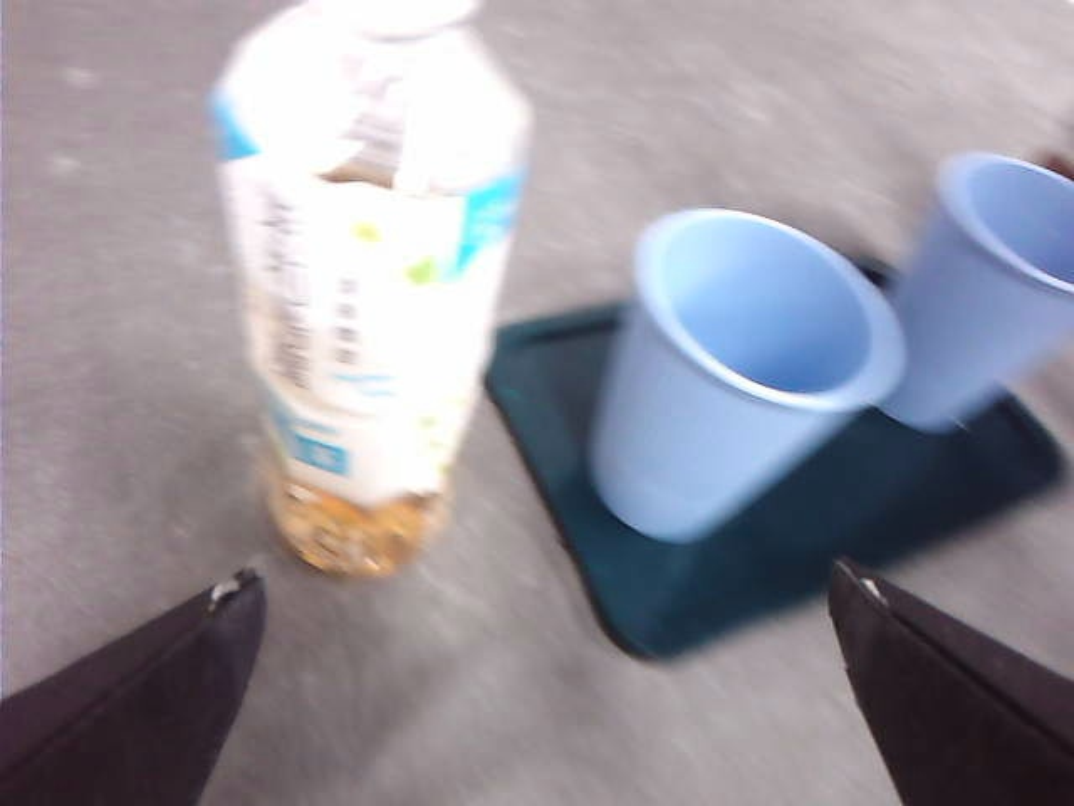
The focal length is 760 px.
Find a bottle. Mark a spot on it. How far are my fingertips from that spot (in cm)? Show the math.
Where the fingertips would meet: pixel (555, 587), depth ~ 12.3 cm
Bottle: pixel (375, 130), depth ~ 14.9 cm
Ahead = object depth - fingertip depth = 14.9 - 12.3 = 2.6 cm
Right of the fingertips ~ -3.5 cm
Down from the fingertips ~ -8.3 cm
Distance = sqrt(ahead**2 + right**2 + down**2) = sqrt(2.6**2 + (-3.5)**2 + (-8.3)**2) = 9.4 cm
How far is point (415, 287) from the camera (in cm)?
16.2
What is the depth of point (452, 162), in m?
0.153
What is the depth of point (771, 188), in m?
0.482
